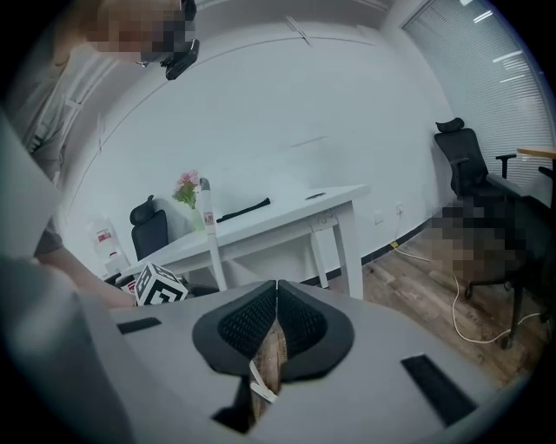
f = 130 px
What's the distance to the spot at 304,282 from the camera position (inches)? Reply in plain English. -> It's about 40 inches away.
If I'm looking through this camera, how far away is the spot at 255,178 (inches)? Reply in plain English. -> Roughly 33 inches from the viewpoint.
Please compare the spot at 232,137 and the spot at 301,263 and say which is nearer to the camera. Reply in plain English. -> The spot at 232,137, I think.
